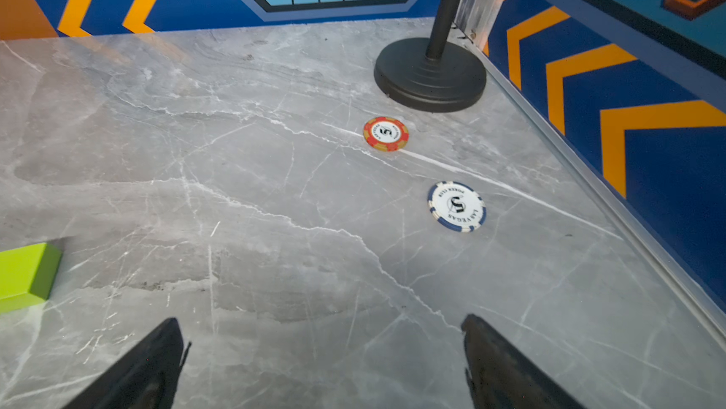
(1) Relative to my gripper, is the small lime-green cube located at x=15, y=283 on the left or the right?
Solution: Left.
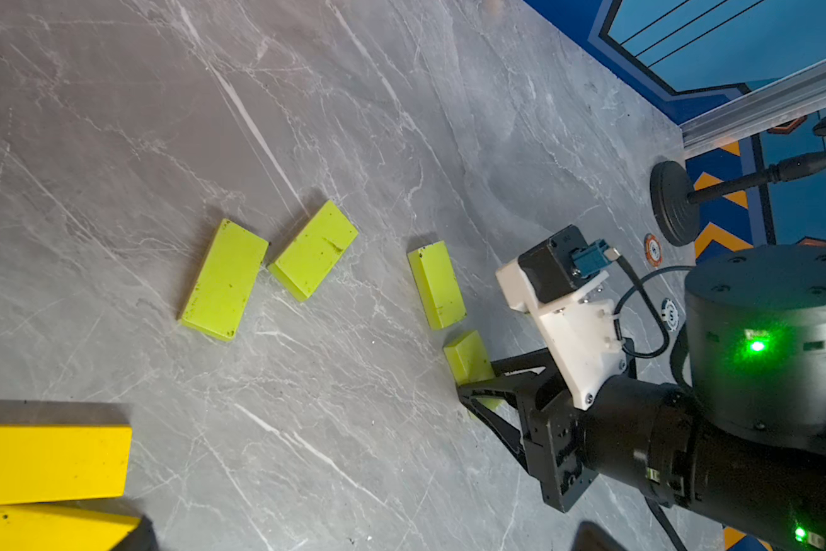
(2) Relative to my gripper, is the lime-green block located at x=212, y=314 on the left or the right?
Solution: Left.
